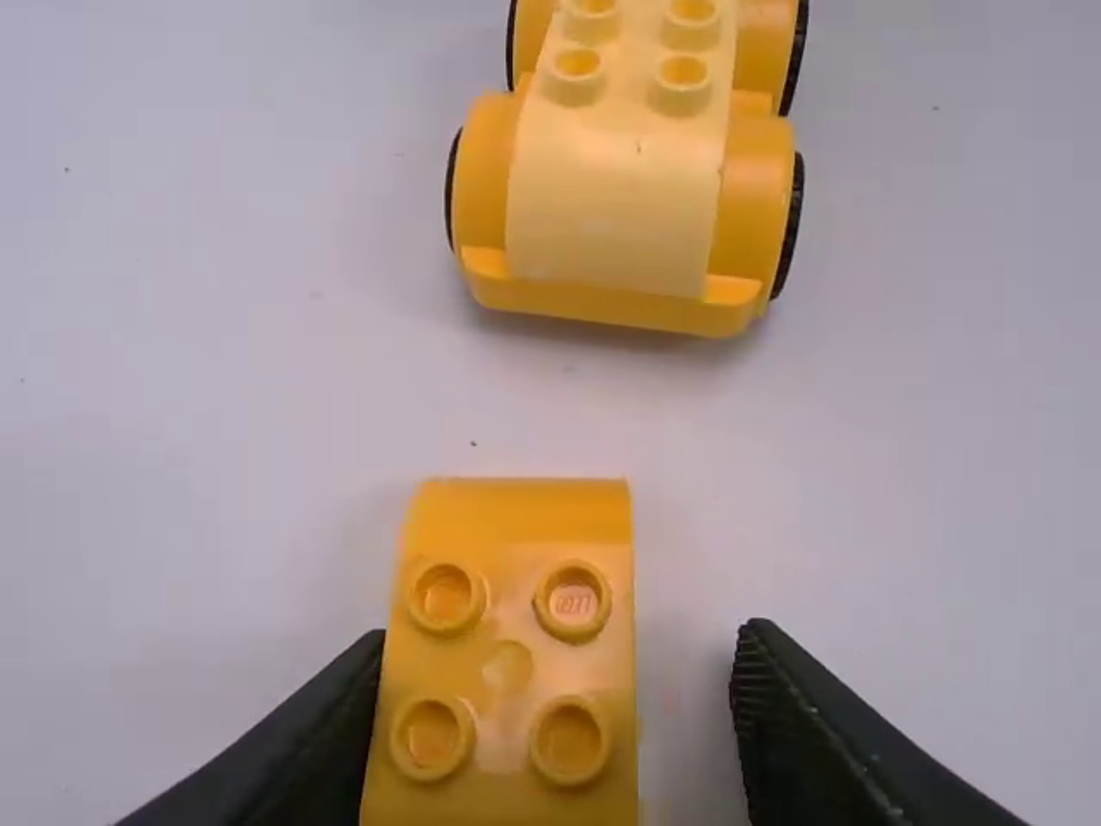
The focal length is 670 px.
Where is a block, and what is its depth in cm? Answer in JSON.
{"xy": [508, 690], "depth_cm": 8.1}
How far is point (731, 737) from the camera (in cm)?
9.8
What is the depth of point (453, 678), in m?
0.081
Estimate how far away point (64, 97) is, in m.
0.171
